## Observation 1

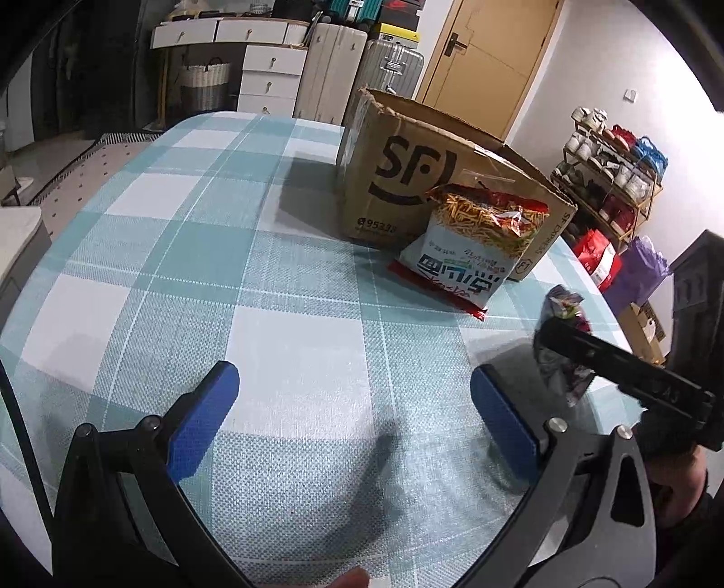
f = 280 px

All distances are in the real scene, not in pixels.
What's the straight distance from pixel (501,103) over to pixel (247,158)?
3370 mm.
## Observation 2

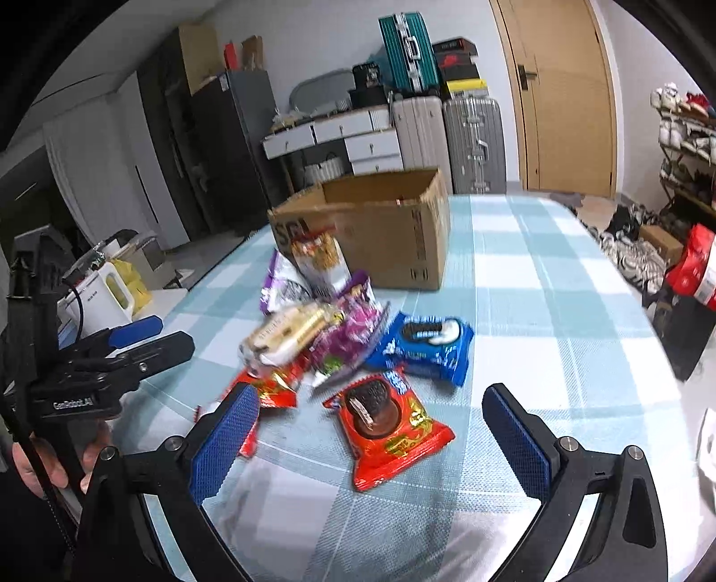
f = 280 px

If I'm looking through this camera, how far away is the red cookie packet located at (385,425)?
176 mm.
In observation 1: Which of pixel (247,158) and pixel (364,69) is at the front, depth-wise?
Pixel (247,158).
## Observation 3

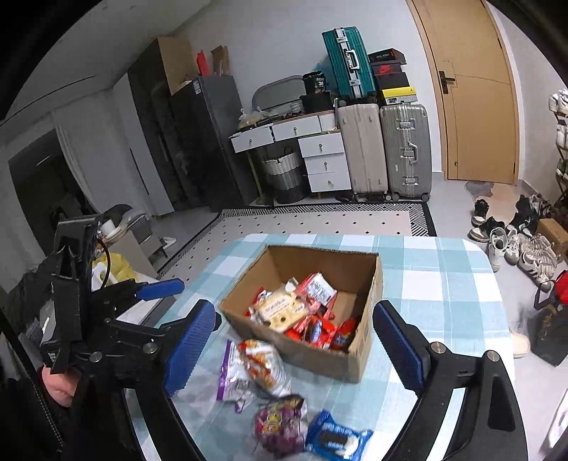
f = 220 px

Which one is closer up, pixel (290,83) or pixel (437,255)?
Pixel (437,255).
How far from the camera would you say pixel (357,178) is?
1800 mm.
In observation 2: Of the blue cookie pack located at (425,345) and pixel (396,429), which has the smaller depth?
Pixel (396,429).
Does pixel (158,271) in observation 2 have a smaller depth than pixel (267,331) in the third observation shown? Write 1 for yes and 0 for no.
0
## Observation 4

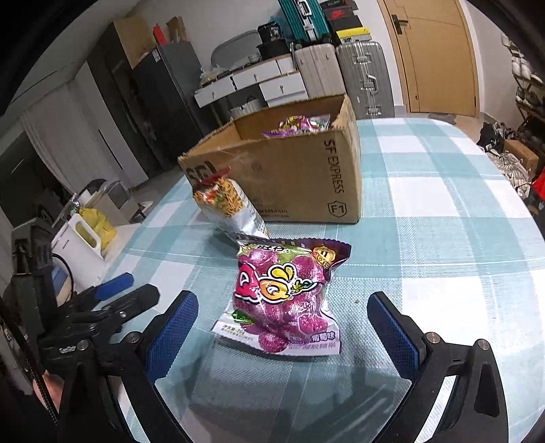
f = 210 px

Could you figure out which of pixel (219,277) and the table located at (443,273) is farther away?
Pixel (219,277).
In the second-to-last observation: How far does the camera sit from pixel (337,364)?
238 mm.
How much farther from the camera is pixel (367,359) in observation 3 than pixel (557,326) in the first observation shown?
154 mm.
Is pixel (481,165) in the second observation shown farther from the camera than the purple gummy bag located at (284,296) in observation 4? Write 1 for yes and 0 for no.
1
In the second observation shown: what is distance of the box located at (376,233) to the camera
291 mm.
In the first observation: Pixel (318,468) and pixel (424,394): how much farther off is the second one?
47 mm.
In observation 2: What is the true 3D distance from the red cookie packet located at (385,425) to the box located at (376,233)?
199 mm.
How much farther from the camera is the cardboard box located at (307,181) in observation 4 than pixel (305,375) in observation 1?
44 mm.
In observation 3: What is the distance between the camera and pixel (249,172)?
2357 mm.
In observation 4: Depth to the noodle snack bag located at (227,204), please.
183 mm.
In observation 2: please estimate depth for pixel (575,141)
1555 mm.
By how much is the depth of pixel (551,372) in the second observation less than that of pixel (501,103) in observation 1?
2164 mm.
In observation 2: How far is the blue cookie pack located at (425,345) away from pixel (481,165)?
1839 mm.
